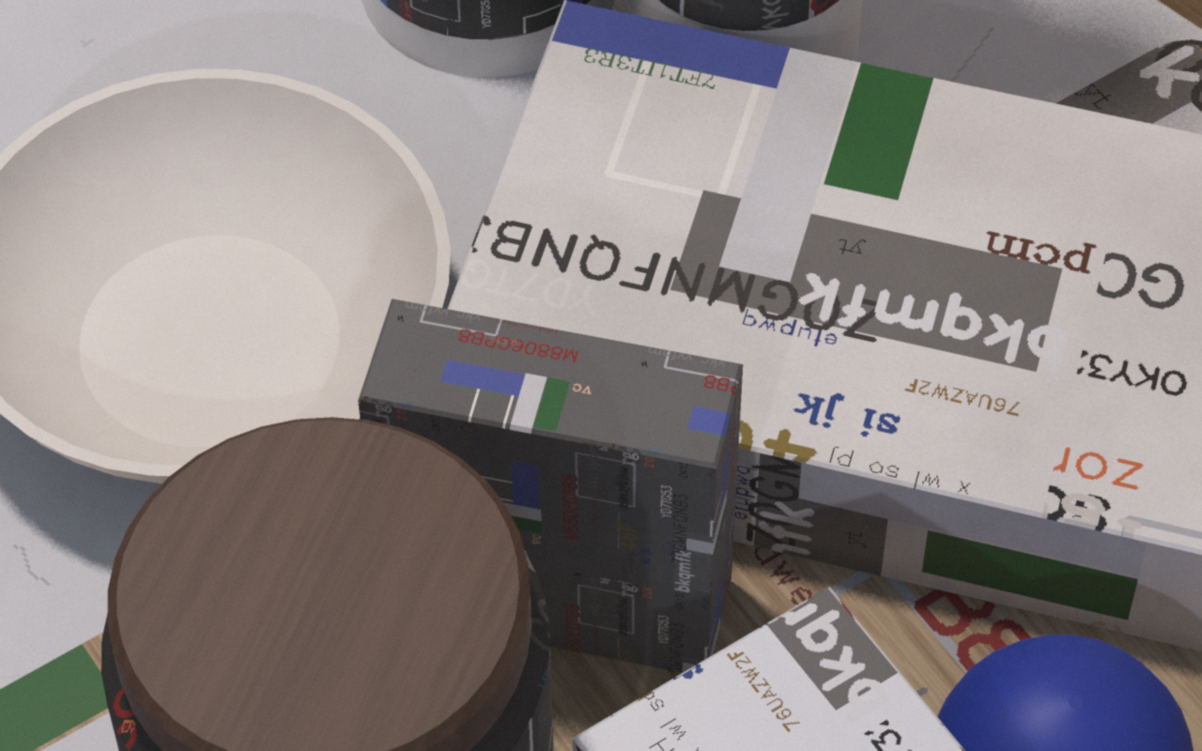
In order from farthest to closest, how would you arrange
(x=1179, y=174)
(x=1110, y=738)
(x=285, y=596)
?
1. (x=1179, y=174)
2. (x=1110, y=738)
3. (x=285, y=596)

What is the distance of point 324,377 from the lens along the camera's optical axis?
80.4cm

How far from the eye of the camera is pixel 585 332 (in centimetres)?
76.5

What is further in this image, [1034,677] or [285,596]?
[1034,677]

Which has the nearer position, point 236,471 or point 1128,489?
point 236,471

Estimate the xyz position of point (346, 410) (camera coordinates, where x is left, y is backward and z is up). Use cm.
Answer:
(6.0, -78.4, -0.8)

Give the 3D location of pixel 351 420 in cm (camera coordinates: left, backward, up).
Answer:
(4.7, -63.5, -0.8)

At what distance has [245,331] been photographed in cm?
81.2

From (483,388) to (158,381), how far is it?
0.434 feet

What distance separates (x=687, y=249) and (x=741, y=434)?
0.053m

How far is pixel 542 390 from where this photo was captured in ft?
2.292

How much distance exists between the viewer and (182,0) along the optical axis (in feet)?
2.879

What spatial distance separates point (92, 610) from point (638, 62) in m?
0.186

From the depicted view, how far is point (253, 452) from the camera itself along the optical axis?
63.0 centimetres

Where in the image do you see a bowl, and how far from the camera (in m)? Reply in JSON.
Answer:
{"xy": [202, 264], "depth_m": 0.823}

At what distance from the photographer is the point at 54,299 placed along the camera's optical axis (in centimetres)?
81.1

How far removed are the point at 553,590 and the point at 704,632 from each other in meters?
0.035

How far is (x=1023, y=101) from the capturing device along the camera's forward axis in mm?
804
